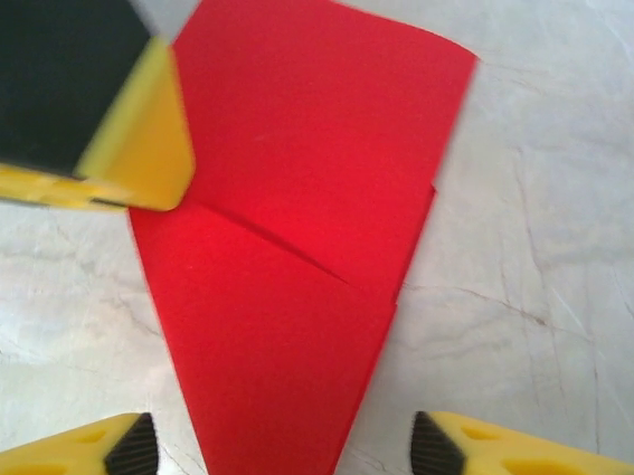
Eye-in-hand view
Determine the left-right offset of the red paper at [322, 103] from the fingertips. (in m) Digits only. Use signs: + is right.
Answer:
+0.015
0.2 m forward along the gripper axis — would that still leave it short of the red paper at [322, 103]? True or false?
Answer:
false
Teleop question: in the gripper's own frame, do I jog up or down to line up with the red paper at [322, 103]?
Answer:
up
